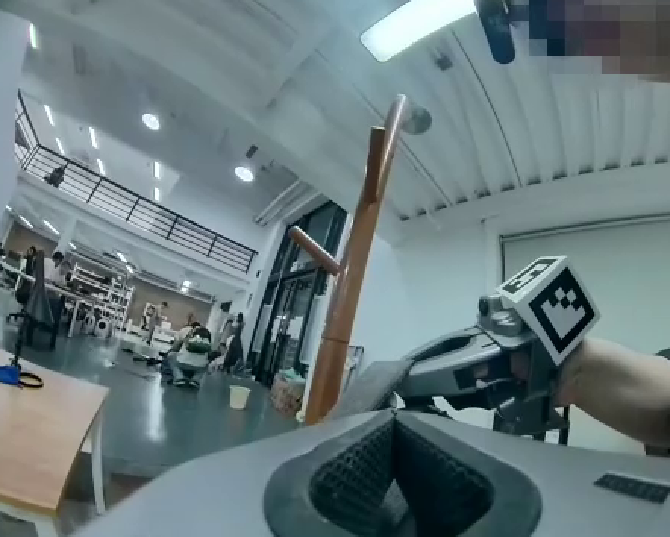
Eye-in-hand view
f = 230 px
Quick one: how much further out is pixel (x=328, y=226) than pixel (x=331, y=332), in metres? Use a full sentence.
Behind pixel (x=331, y=332), at a greater camera distance, sits pixel (x=328, y=226), by 3.81 m.

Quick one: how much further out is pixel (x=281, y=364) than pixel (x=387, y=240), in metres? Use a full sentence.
Behind pixel (x=387, y=240), at a greater camera distance, sits pixel (x=281, y=364), by 0.97 m.

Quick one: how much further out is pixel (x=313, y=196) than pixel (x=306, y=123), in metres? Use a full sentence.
Behind pixel (x=306, y=123), at a greater camera distance, sits pixel (x=313, y=196), by 2.54 m.

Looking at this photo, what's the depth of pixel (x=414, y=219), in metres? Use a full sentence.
Along the camera's viewing axis, pixel (x=414, y=219) is 2.44 m out.

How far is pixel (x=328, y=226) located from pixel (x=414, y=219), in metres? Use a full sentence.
The distance separating pixel (x=328, y=226) and pixel (x=414, y=219) is roughly 1.90 m.

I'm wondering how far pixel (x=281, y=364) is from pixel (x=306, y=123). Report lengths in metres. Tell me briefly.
Straight-line distance, pixel (x=306, y=123) to pixel (x=281, y=364): 3.26 m.

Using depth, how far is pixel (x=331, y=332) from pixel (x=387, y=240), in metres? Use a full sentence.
A string stretched from pixel (x=331, y=332) to pixel (x=387, y=240) would measure 2.41 m.

